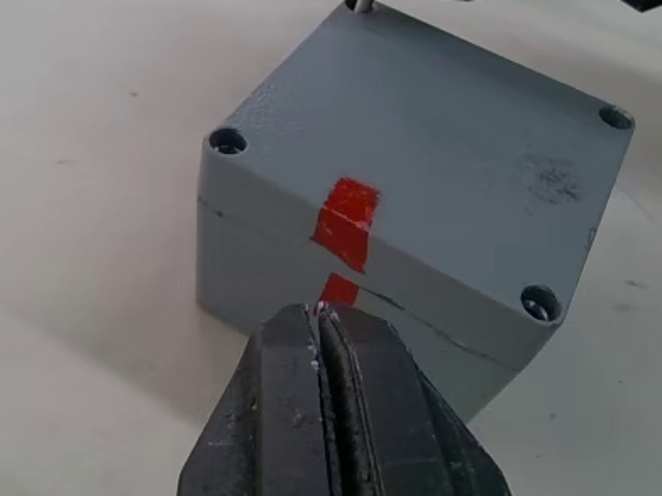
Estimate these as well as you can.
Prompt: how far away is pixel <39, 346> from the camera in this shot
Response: 15.2 cm

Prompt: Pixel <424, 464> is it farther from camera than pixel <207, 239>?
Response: No

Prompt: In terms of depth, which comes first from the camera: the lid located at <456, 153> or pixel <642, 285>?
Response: The lid located at <456, 153>

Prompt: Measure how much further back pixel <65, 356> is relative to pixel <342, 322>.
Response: 6.9 cm

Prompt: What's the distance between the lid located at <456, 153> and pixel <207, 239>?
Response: 5.7 cm

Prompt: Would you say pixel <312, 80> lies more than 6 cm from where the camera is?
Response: Yes

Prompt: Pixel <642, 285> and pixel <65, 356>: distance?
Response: 16.4 cm

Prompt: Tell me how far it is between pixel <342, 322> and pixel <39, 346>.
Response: 10.0 cm

